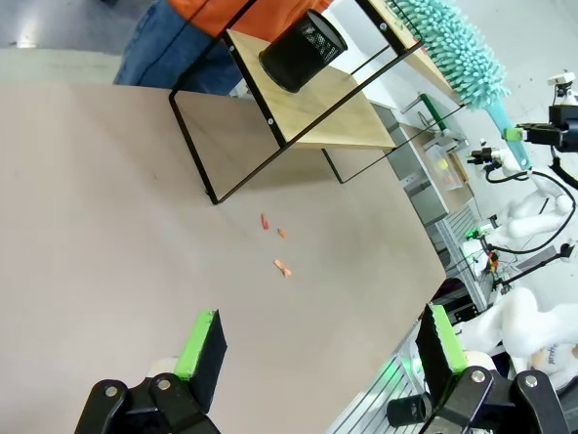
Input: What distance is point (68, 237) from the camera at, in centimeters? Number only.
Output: 34.6
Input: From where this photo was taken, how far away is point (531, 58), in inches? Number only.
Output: 98.9
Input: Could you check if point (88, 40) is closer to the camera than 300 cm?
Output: yes
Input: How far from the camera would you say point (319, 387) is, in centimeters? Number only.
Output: 50.4
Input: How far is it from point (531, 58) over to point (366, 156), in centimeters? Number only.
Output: 283.3
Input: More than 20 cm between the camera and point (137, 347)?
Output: yes
